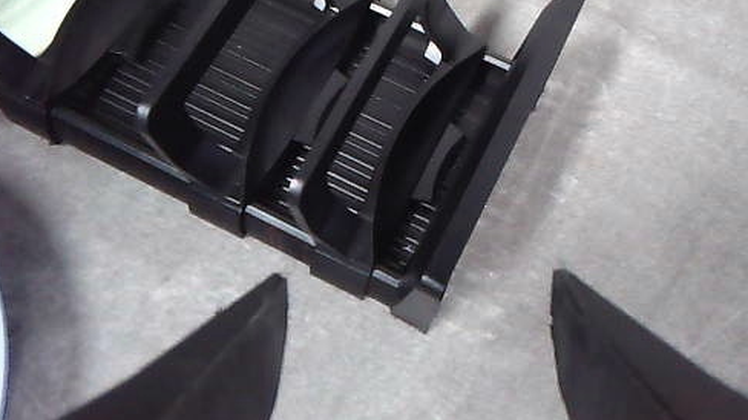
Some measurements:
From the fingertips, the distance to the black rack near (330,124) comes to 9.8 cm.
